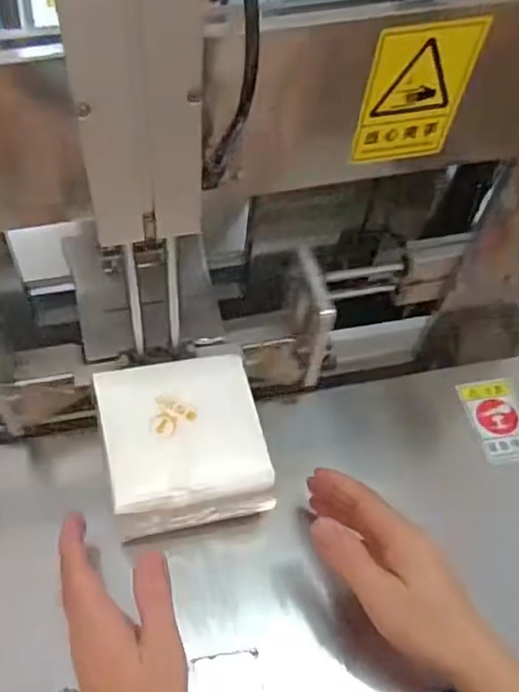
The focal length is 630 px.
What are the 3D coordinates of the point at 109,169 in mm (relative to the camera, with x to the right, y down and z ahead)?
(-81, -90, 343)

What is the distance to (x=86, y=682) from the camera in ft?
1.150

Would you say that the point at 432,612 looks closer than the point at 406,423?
Yes

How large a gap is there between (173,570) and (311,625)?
12.5 centimetres

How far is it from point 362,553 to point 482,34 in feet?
0.968

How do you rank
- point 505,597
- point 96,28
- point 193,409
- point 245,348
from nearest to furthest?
point 96,28 → point 193,409 → point 245,348 → point 505,597

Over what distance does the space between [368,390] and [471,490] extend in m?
0.168

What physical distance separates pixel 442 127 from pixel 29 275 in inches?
14.65

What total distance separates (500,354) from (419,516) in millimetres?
245

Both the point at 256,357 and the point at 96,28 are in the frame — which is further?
the point at 256,357

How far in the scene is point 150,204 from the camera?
369 millimetres

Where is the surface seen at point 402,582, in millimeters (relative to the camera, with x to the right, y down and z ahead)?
(87, 147, 376)

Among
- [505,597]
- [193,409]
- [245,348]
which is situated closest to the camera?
[193,409]

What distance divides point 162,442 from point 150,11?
0.258 metres

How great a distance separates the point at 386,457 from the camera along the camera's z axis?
79.6cm

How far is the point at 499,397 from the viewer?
0.583 meters

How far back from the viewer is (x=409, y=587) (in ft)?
1.233

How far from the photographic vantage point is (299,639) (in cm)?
49.4

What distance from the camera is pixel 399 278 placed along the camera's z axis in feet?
1.837

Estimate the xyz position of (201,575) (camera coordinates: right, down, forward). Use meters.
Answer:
(-0.047, 0.190, 0.487)

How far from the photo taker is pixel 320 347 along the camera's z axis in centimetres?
49.3

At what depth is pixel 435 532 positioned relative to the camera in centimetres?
77.2

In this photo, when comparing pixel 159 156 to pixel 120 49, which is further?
pixel 159 156
